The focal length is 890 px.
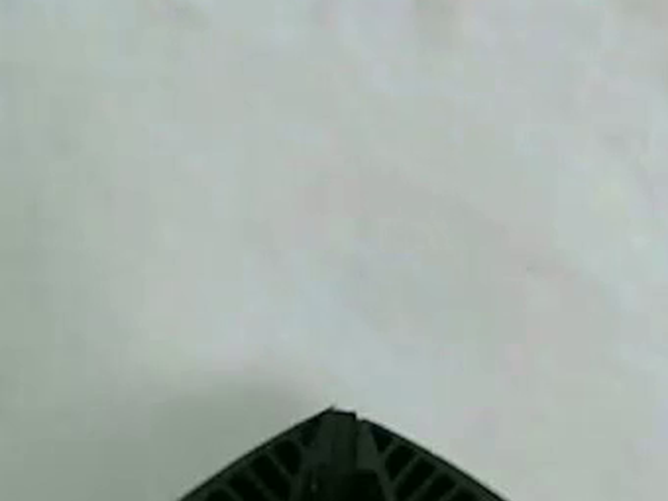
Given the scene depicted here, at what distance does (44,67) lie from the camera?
0.173m

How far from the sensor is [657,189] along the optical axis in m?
0.142

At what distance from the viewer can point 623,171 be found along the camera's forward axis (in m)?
0.144

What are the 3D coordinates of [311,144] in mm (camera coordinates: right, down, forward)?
(-4, -18, 158)

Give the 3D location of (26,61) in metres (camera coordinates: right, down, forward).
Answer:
(-0.057, -0.035, 0.174)

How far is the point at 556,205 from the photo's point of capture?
14.5 cm

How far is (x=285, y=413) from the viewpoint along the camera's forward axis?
0.491 ft

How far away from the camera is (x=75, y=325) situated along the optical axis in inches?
6.38

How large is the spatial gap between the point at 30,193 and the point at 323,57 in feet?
0.194

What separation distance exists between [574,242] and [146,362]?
0.076m

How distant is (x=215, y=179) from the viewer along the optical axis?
6.33 inches

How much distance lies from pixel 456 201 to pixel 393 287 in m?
0.018

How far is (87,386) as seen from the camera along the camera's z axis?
0.522 feet

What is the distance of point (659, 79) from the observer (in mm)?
145

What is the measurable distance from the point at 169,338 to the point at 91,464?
2.6 centimetres

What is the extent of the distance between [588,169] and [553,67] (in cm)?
1.9

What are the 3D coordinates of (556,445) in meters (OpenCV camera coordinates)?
(0.036, 0.031, 0.138)

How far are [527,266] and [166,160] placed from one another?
6.7cm
